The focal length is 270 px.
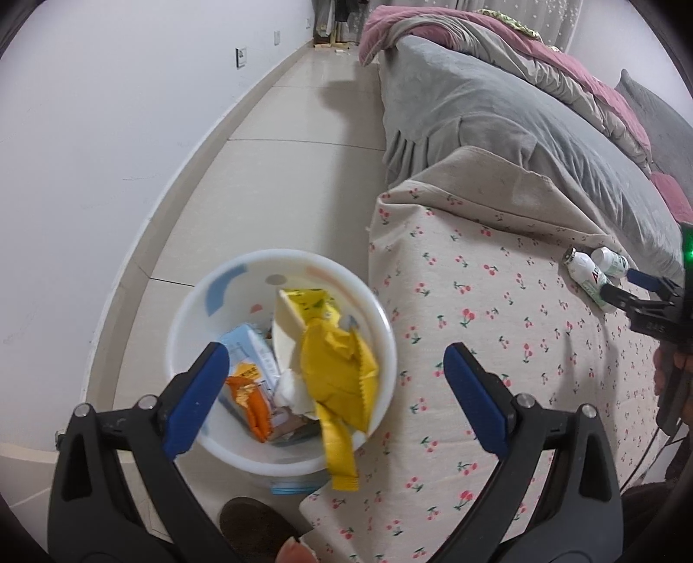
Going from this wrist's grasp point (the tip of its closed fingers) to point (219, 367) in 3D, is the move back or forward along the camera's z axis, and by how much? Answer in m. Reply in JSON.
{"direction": "back", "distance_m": 0.037}

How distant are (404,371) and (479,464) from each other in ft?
0.34

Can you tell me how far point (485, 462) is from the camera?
142 millimetres

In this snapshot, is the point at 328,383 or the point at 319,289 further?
the point at 319,289

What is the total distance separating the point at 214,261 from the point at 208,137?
436mm

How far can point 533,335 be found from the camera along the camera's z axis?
19.9 centimetres

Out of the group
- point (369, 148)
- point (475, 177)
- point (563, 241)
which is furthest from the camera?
point (369, 148)

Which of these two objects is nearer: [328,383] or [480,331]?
[328,383]

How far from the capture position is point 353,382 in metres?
0.15

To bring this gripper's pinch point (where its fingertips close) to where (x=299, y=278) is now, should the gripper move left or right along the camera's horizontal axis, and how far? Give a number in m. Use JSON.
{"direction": "left", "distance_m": 0.035}

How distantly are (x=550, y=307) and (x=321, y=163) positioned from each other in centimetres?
72.2

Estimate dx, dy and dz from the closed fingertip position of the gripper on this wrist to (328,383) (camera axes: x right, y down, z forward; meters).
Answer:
(-0.005, 0.040, 0.037)

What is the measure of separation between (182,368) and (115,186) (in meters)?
0.45

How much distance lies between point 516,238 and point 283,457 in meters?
0.32

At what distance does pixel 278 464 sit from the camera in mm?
148

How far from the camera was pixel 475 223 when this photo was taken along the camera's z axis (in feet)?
0.83

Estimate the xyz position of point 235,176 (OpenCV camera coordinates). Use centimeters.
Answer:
(-30.1, -28.8, 72.0)

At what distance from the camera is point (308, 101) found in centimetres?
101.1

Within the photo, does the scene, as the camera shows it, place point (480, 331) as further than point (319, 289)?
No

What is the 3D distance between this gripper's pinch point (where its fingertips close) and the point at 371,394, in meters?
0.04

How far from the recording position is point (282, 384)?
0.22m

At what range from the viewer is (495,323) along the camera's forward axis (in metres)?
0.20

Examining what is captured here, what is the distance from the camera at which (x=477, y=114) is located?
21.1 centimetres

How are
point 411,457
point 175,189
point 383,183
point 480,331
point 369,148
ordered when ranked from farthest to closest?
point 369,148 > point 383,183 > point 175,189 > point 480,331 > point 411,457

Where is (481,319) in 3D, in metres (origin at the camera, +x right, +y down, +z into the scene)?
(0.126, 0.041, 0.204)

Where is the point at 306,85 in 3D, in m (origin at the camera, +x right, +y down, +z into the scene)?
(-0.152, -0.965, 1.129)

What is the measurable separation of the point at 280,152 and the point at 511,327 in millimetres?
807
